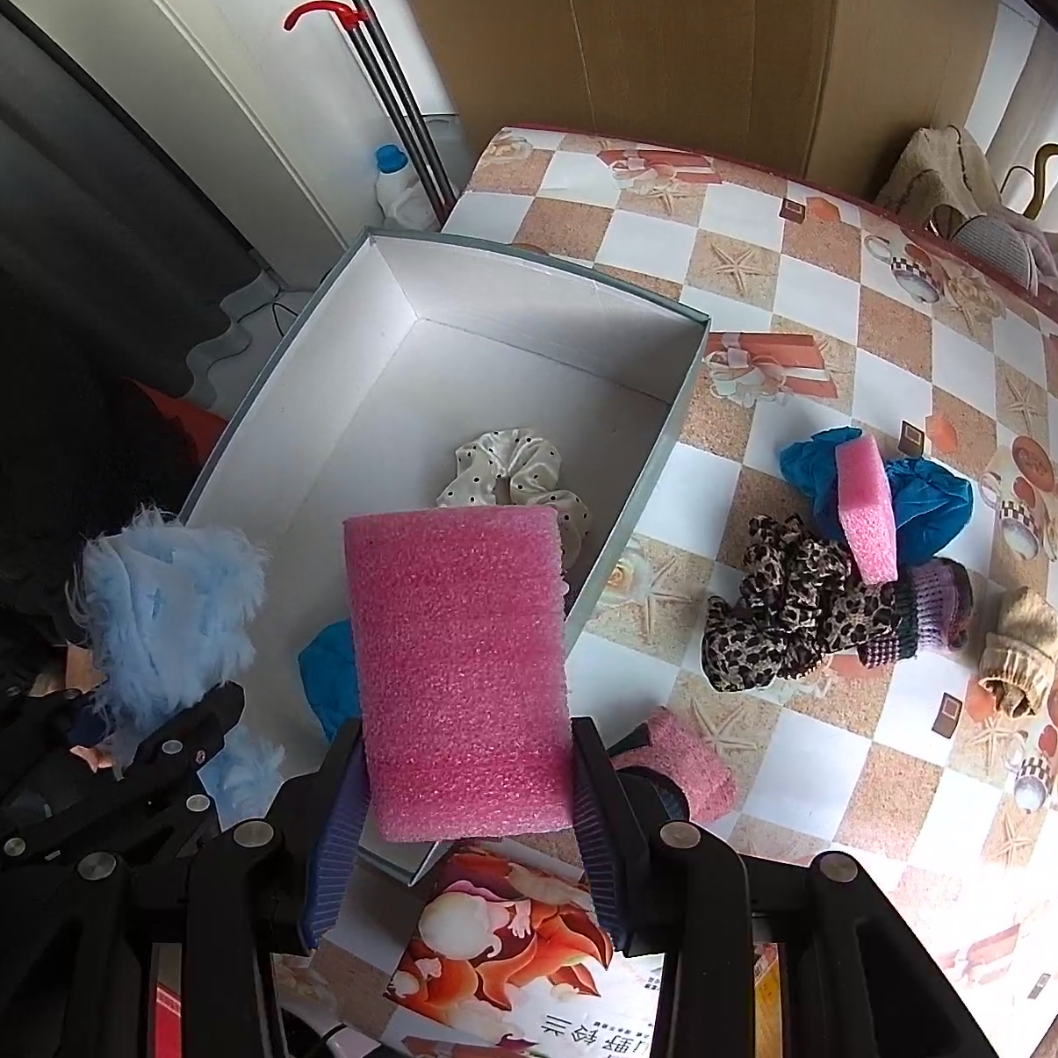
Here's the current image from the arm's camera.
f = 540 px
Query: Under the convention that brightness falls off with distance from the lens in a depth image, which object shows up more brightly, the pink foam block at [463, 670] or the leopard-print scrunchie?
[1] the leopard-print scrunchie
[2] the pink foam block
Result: 2
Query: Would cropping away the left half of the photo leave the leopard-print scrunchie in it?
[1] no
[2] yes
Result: 2
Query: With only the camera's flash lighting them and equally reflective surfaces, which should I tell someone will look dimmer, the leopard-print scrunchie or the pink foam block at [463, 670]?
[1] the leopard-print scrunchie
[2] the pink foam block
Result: 1
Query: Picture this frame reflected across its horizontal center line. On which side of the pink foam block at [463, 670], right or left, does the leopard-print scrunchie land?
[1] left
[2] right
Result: 2
